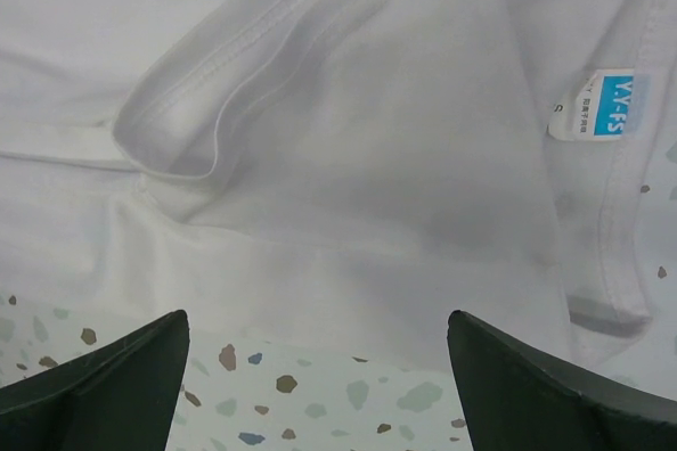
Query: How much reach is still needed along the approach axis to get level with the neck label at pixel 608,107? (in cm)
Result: around 7 centimetres
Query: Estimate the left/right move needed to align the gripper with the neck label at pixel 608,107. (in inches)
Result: right by 4 inches
